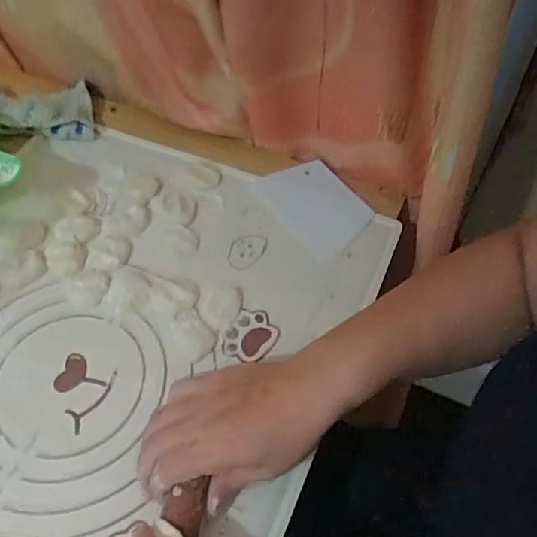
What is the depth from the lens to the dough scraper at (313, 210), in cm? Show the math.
Edges: (260, 177), (340, 253)
Actual size parallel to the image plane ≈ 10.9 cm
Apparent size = sqrt((340 - 260)^2 + (253 - 177)^2) = 110 px
Focal length ≈ 560 px
Distance from the camera = focal length * actual size / apparent size = 560 * 10.9 / 110 = 55.5 cm
